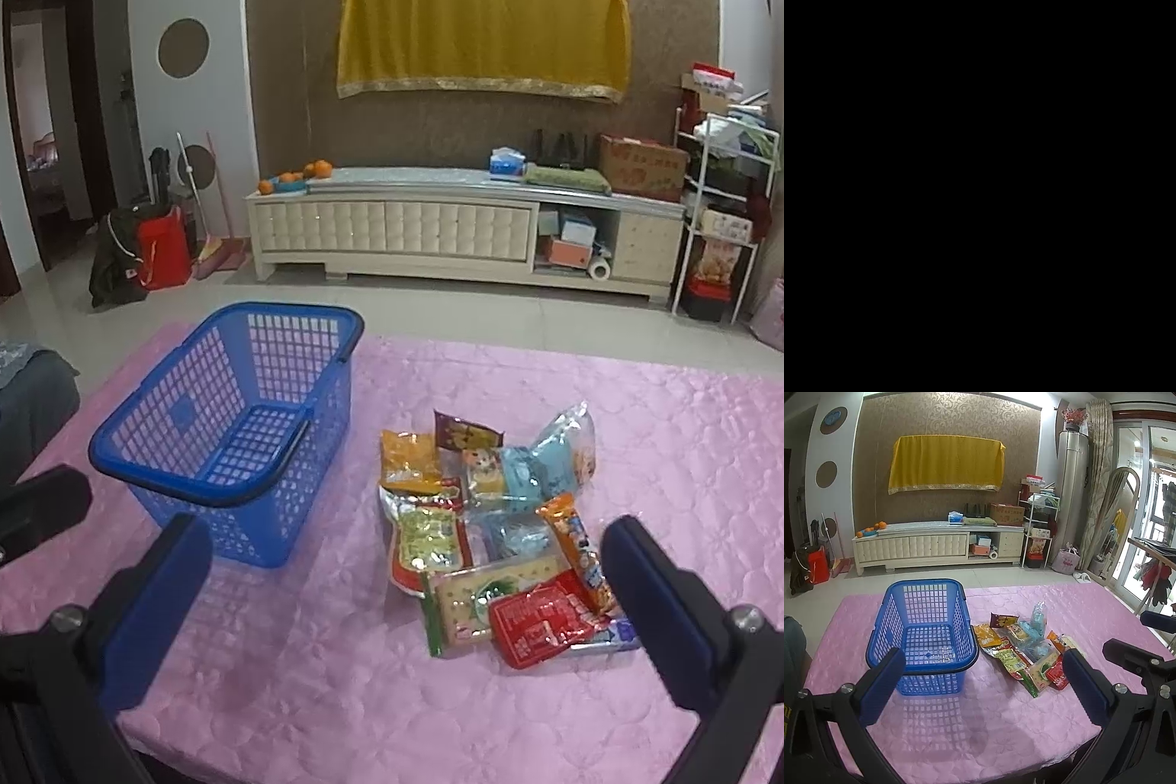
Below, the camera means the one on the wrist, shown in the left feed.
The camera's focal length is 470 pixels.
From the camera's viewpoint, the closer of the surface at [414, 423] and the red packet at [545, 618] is the red packet at [545, 618].
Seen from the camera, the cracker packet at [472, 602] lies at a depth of 309 millimetres.
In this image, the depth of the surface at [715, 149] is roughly 1136 millimetres.
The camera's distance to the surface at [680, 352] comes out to 1321 millimetres.
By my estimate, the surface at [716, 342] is 1365 millimetres from the camera.
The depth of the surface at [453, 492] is 418 millimetres.
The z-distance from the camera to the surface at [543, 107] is 1477 millimetres.
